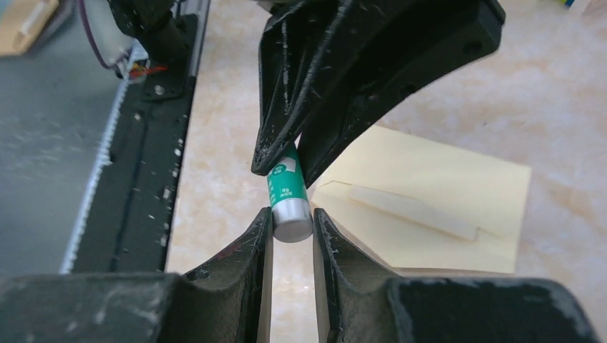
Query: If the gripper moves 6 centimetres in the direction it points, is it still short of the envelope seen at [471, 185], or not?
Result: Yes.
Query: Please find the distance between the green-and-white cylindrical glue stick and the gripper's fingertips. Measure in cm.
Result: 1.0
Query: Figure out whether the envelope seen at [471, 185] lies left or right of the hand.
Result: right
